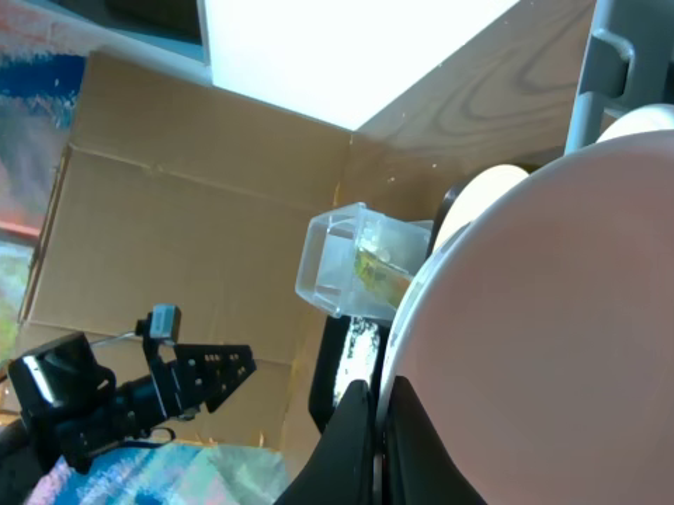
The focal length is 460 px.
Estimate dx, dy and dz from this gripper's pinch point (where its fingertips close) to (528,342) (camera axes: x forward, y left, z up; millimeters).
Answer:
(19, -43, 11)

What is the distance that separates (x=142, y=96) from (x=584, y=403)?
3.694 ft

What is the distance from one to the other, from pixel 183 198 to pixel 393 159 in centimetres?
54.1

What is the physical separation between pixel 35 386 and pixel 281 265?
2.256 ft

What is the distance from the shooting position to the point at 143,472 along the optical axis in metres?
1.10

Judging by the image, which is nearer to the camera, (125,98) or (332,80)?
(332,80)

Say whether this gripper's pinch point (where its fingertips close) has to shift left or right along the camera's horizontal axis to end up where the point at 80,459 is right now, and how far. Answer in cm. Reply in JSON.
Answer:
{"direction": "left", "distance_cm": 27.1}

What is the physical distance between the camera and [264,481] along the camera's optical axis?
1160 mm

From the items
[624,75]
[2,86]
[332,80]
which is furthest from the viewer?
[2,86]

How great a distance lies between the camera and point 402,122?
782mm

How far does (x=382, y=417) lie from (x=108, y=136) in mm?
1124

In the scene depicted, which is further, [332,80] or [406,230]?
[332,80]

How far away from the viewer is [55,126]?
1.02 metres

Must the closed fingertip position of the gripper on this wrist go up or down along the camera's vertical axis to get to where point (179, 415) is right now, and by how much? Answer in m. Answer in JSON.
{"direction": "down", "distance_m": 0.139}

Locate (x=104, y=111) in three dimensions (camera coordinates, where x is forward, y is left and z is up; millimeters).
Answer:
(1035, 509, 311)

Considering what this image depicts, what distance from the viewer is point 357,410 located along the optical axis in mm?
82

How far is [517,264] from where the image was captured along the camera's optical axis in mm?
105

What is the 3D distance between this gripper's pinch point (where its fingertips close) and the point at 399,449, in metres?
0.03

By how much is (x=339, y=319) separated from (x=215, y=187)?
501 mm

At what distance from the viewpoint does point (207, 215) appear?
3.573 ft

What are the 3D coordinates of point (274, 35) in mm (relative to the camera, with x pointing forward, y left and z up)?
(753, 101, 356)

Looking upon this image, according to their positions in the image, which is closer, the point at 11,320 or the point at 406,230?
the point at 406,230

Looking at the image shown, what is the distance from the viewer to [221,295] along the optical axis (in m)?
1.10

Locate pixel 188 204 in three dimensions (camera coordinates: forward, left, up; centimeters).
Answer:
(108.0, 34.0, 11.2)

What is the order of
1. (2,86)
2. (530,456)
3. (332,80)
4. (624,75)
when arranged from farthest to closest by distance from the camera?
(2,86) > (332,80) > (624,75) > (530,456)

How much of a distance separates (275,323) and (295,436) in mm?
270

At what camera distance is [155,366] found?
19.51 inches
